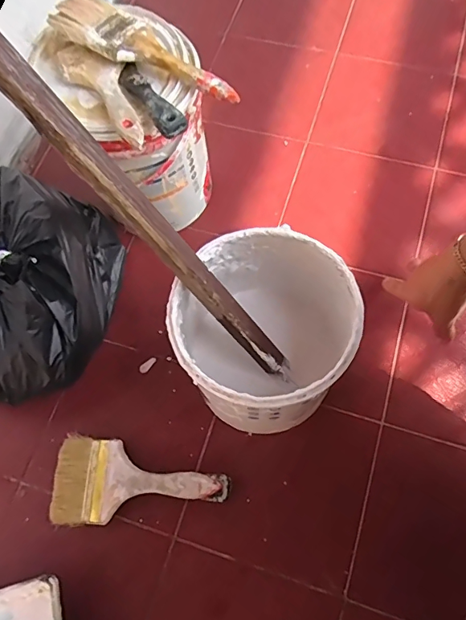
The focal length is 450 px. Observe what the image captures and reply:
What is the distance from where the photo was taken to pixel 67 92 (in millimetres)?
509

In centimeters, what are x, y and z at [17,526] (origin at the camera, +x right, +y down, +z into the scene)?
(-25.4, 25.5, 52.4)

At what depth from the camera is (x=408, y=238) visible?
0.648 meters

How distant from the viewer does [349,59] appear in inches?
30.43

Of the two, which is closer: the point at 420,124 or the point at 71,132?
the point at 71,132

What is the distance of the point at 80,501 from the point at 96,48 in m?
0.495

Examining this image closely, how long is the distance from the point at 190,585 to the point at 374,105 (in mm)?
730

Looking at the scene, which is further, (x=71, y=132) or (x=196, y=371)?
(x=196, y=371)

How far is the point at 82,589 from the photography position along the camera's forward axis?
1.609 feet

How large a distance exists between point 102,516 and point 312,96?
0.694 metres

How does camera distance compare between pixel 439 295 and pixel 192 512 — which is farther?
pixel 192 512

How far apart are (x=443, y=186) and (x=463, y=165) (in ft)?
0.168

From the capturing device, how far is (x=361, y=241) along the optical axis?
650mm

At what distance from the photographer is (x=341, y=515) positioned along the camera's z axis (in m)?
0.514

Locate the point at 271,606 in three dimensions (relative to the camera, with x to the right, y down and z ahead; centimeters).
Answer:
(4.3, 32.9, 48.4)

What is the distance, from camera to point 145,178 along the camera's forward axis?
21.88 inches

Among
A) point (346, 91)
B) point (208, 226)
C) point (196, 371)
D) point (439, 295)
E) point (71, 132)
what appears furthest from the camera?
point (346, 91)

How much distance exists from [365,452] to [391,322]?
6.82 inches

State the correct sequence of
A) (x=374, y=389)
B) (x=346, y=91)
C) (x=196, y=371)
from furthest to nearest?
(x=346, y=91)
(x=374, y=389)
(x=196, y=371)

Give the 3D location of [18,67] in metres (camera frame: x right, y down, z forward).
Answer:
(-0.151, -0.171, 0.333)

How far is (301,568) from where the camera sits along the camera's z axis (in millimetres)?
493

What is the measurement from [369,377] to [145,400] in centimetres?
28.8

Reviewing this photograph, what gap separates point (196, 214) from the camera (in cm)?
67.8
